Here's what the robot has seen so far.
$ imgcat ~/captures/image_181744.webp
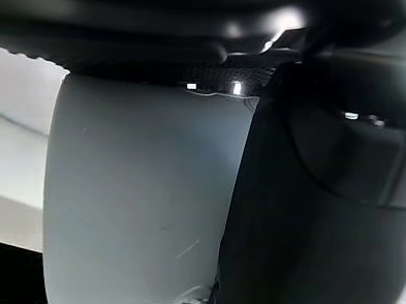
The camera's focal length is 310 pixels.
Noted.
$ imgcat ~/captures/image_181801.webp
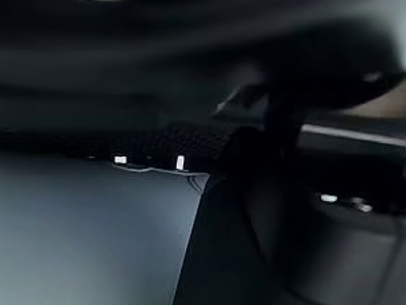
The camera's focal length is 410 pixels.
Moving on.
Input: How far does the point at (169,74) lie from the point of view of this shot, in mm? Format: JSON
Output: {"result_mm": 62}
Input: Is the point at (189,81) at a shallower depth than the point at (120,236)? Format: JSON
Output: {"result": true}
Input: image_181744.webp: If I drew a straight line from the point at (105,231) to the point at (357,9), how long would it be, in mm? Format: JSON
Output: {"result_mm": 78}
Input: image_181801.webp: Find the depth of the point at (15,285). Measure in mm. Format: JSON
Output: {"result_mm": 81}
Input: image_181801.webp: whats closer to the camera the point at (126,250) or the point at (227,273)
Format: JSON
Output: {"result": "point at (227,273)"}
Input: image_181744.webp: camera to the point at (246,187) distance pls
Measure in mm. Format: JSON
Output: {"result_mm": 76}
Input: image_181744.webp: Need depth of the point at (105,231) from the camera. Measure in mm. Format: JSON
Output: {"result_mm": 86}
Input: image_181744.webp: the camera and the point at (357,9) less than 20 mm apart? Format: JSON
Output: {"result": false}
